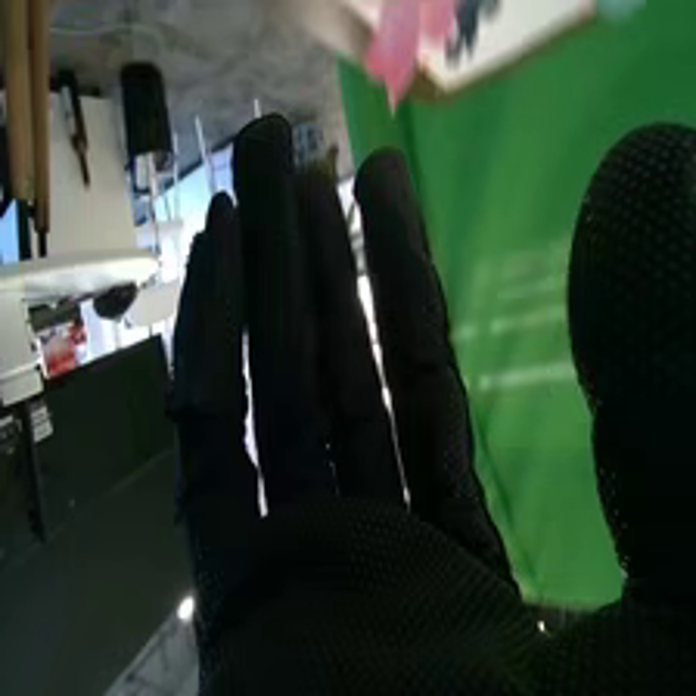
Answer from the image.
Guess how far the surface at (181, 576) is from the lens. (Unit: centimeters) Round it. 82 centimeters.
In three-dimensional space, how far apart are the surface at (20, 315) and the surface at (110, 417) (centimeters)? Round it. 24 centimeters.
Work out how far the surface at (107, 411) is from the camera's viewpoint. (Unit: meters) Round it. 0.72 meters.
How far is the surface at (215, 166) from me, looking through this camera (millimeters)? 2708 millimeters.
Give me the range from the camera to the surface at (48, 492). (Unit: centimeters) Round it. 63 centimeters.
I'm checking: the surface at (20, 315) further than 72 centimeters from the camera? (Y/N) N.
